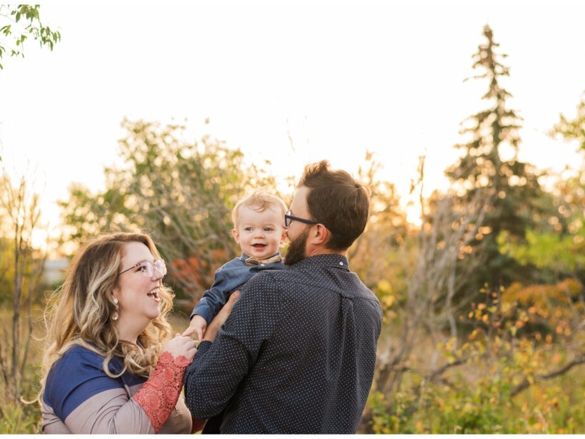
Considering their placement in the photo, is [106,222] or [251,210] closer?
[251,210]

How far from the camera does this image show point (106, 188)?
303 inches

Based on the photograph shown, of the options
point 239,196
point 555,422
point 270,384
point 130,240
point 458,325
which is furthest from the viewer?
point 458,325

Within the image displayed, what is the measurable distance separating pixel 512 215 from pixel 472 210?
974 centimetres

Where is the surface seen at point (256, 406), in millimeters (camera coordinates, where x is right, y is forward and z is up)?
(-102, 1900, -532)

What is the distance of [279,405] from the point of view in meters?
1.90

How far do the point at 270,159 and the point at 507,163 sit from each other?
1217cm

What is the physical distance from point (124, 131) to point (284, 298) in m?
6.12

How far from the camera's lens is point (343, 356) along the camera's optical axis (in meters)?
2.01

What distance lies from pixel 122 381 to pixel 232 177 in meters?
3.37

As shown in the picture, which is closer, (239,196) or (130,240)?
(130,240)

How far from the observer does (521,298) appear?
12.2 m

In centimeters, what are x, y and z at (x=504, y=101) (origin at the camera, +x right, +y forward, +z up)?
(494, 1563, 275)

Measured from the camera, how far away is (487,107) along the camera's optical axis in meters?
15.6

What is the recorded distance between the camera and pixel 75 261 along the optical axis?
2.22m

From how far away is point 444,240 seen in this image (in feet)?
21.9

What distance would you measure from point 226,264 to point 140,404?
0.62 meters

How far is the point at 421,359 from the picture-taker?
24.5 ft

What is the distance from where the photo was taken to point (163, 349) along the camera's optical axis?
2084 mm

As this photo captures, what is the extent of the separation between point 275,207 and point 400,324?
259 inches

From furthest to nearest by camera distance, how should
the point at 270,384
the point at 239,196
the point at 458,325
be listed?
the point at 458,325, the point at 239,196, the point at 270,384

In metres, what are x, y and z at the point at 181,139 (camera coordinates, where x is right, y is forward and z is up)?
(-1.07, 6.46, 0.77)

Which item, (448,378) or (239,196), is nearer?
(239,196)
